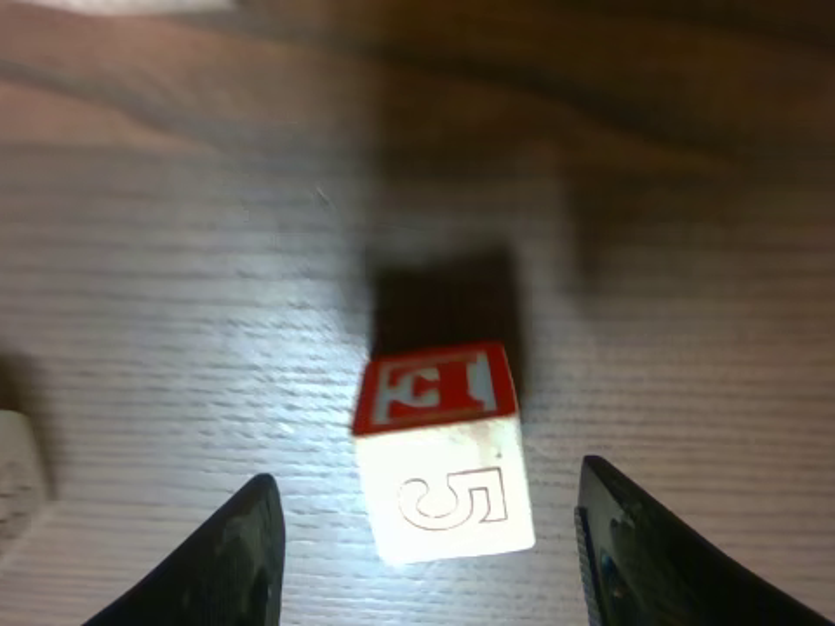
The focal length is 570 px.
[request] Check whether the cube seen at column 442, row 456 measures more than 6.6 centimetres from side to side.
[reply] no
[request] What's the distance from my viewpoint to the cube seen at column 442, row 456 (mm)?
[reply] Roughly 97 millimetres.
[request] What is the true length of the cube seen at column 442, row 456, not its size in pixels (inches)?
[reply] Looks like 1.6 inches.
